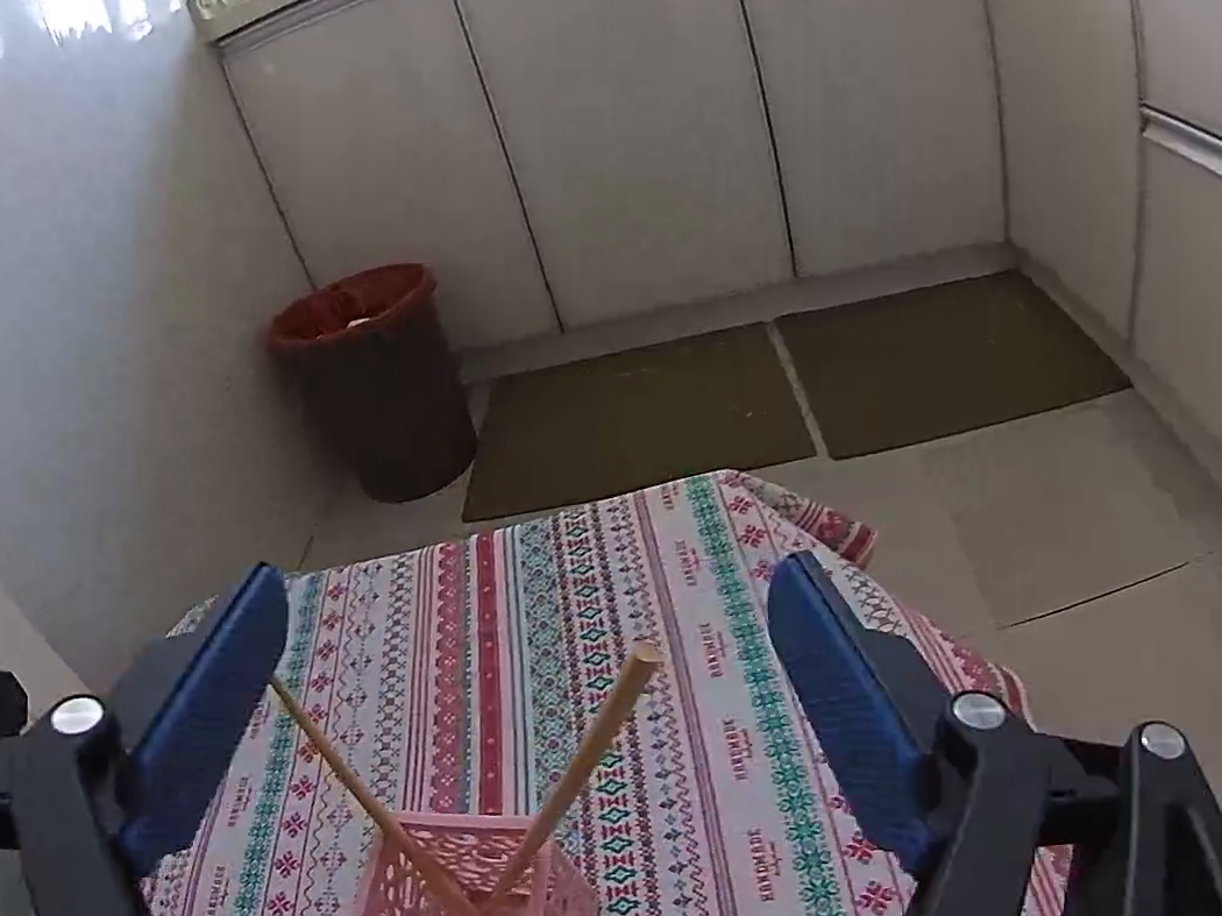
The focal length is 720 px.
For the red-rimmed bin, the width is 22.7 cm.
The overall length of the red-rimmed bin works out to 36.9 cm.
The red-rimmed bin has a depth from the camera of 93.4 cm.
